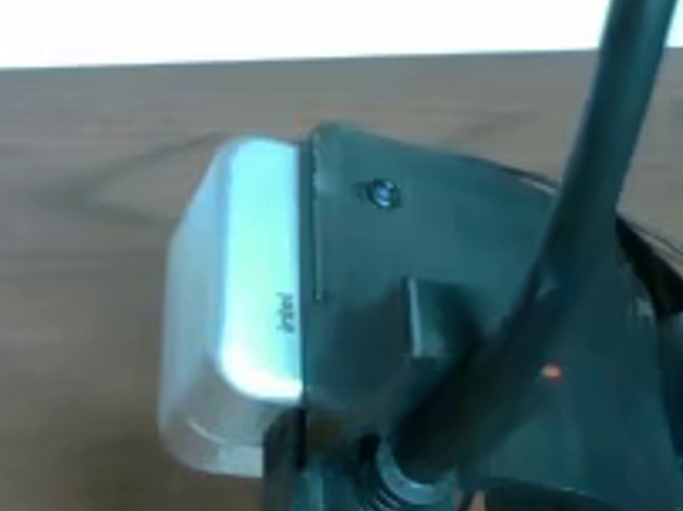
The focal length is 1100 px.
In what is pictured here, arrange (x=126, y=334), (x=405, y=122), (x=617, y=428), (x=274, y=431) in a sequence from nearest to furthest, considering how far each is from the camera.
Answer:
(x=274, y=431), (x=617, y=428), (x=126, y=334), (x=405, y=122)

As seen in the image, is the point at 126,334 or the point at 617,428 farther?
the point at 126,334

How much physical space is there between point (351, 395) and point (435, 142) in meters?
0.565

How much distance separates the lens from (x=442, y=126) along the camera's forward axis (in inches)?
27.70

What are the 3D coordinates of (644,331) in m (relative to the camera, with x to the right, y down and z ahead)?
(0.051, 0.013, 0.180)

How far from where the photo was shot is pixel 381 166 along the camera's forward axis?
15.5cm

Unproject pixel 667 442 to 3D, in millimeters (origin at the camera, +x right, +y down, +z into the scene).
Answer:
(51, 30, 167)

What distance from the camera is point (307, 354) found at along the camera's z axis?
0.135m

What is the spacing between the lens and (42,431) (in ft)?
1.574

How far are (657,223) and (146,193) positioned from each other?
1.005 ft

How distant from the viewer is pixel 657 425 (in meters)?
0.166

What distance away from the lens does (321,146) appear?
0.153 m

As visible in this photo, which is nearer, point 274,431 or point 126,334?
point 274,431

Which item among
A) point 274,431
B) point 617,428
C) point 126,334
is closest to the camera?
point 274,431

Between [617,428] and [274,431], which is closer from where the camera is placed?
[274,431]

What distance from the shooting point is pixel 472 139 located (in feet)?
2.293

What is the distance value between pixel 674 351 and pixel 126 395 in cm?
35.8

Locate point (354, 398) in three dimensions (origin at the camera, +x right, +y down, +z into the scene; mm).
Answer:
(2, 17, 132)

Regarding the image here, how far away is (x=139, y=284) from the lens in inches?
21.68

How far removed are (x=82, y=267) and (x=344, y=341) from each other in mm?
432

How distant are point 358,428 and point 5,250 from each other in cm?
44.5

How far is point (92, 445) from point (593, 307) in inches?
13.58

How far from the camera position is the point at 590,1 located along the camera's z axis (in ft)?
2.566
